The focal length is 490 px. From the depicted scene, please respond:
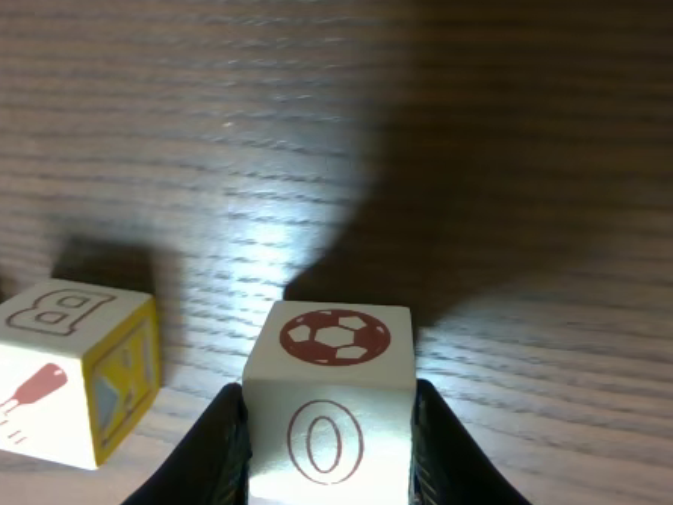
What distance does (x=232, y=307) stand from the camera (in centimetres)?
11.7

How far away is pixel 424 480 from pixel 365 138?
0.207ft

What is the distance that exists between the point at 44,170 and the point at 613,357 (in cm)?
13.4

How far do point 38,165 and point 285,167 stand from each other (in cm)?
6.0

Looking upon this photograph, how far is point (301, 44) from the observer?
0.305ft

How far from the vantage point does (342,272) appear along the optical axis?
0.11 m

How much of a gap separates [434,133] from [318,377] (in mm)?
51

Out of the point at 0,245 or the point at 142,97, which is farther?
the point at 0,245

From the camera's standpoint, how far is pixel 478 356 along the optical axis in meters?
0.11

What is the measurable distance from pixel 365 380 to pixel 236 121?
0.06 metres

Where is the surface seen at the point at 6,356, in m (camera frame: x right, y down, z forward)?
(-0.067, 0.021, 0.097)

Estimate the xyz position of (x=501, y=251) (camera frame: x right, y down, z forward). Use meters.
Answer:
(0.033, 0.000, 0.101)

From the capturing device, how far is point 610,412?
10.9 centimetres

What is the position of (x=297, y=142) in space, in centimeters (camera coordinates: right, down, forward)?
(-0.8, -2.3, 10.1)

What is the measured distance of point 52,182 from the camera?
0.371 ft

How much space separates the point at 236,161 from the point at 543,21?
0.06 meters

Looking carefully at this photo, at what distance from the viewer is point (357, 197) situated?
10.2 centimetres

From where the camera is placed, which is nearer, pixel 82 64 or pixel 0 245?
pixel 82 64

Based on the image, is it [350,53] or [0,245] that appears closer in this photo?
[350,53]

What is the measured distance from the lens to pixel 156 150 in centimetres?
10.5

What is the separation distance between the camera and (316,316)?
10.2 centimetres
